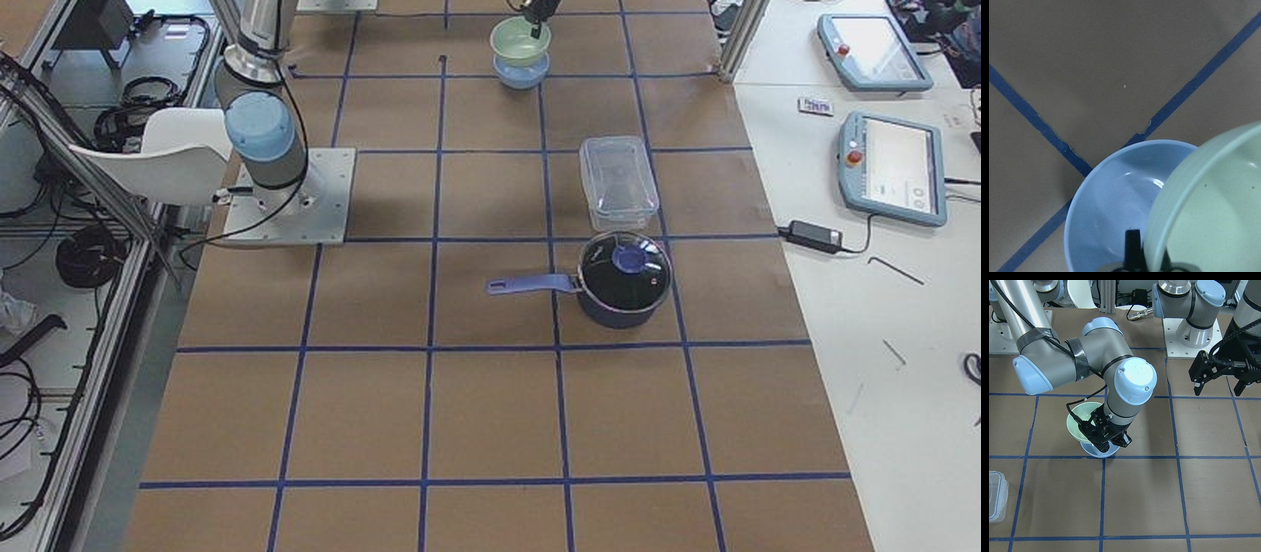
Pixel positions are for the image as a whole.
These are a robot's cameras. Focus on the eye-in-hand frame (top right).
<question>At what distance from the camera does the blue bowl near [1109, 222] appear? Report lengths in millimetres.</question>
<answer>256 millimetres</answer>
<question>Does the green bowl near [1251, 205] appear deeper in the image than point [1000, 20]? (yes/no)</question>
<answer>no</answer>
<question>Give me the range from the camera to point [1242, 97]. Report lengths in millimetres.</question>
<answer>290 millimetres</answer>
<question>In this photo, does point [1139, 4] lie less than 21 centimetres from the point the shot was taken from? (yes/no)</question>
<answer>no</answer>
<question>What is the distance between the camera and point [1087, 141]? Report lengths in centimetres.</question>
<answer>26.2 centimetres</answer>
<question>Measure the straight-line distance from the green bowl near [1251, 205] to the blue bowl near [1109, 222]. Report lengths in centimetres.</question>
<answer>11.2 centimetres</answer>
